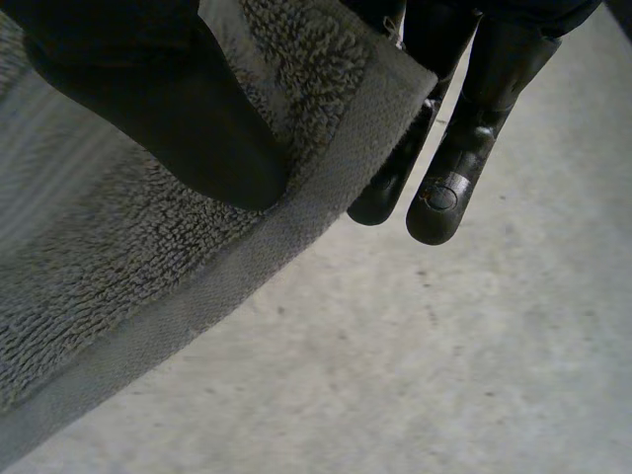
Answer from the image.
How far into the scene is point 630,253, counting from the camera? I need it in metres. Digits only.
0.874
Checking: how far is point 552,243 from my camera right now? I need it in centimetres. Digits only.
80.9
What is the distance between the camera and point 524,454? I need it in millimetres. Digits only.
690
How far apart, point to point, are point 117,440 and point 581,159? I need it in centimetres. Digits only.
105.1
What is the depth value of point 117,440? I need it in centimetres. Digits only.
50.7
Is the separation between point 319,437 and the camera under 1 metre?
yep
